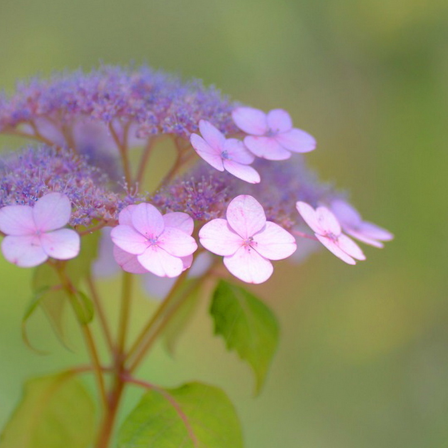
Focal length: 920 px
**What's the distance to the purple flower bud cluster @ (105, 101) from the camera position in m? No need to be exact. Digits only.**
0.27

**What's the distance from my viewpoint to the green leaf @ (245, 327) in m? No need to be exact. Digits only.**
0.28

